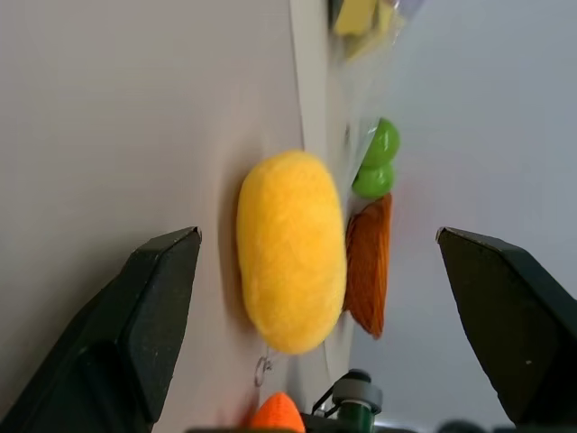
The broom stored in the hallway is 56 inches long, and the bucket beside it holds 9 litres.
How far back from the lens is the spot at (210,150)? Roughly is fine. ~13 centimetres
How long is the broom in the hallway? The broom is 56 inches long.
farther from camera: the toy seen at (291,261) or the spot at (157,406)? the toy seen at (291,261)
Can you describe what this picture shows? A gripper's two dark fingers are open around a rounded yellow object on a pale surface, with brown, green and orange items nearby.
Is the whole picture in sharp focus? No, it's somewhat soft and blurry.
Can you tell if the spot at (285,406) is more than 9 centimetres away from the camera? yes
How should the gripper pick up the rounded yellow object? Close both fingers gently around its sides.
